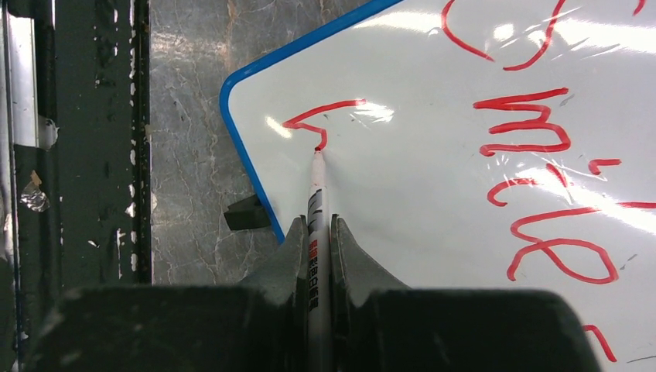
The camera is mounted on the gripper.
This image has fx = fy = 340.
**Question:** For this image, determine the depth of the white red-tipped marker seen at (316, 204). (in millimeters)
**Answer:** 155

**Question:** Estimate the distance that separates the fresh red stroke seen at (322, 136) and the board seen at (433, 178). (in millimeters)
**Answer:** 63

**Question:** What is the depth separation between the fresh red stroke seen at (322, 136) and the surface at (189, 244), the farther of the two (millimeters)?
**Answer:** 39

